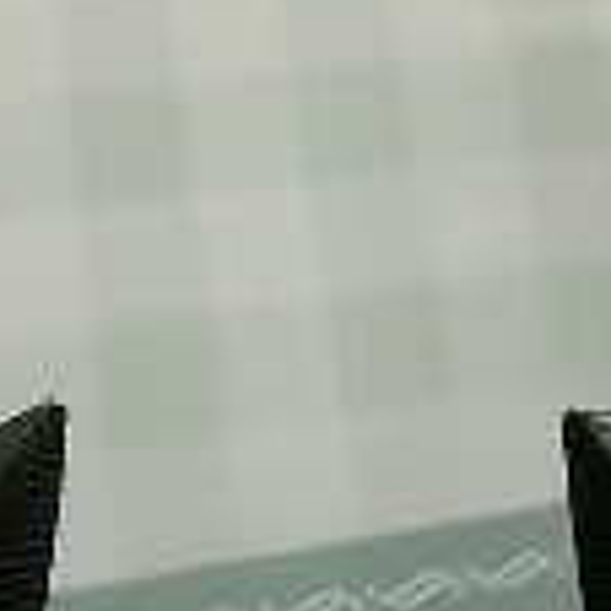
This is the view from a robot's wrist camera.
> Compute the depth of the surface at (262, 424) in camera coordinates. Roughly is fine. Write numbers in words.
Forty-three centimetres.
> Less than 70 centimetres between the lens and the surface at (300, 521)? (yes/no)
Yes.
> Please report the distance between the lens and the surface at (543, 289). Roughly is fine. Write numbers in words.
Forty-six centimetres.
